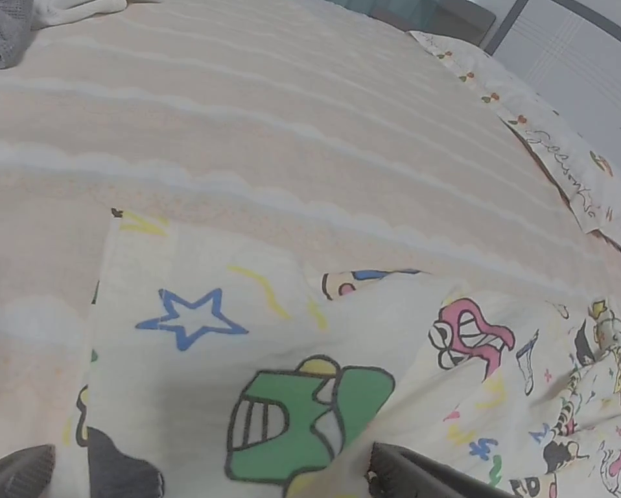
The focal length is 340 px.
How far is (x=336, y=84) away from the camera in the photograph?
33.5 cm

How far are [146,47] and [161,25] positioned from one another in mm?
78

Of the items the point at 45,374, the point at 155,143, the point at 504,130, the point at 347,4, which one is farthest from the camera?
the point at 347,4

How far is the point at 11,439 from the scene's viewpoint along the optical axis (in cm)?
5.5

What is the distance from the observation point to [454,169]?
32.6 centimetres

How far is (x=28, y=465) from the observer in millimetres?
49

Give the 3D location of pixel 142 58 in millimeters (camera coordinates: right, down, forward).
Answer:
(-115, -147, 214)

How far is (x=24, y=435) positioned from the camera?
58 mm

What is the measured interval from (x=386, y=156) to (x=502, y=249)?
4.58 inches

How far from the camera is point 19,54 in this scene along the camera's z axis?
16.0 centimetres

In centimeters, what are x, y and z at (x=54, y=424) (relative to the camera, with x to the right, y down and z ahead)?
(-6.6, 4.7, 6.4)

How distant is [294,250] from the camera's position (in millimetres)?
149

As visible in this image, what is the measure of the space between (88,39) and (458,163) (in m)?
0.357

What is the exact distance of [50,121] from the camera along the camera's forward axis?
0.439 feet

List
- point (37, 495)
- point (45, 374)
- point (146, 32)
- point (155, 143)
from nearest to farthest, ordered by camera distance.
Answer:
point (37, 495) → point (45, 374) → point (155, 143) → point (146, 32)

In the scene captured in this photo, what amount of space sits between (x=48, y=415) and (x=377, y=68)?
1.800ft

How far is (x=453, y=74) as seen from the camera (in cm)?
80.7

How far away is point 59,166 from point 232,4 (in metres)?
0.468

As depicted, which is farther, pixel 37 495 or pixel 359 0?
pixel 359 0

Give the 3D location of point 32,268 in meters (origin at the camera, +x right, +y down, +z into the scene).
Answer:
(-0.091, 0.005, 0.087)

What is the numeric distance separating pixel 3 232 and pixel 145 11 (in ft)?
1.103

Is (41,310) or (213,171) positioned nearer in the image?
(41,310)

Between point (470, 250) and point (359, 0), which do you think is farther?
point (359, 0)
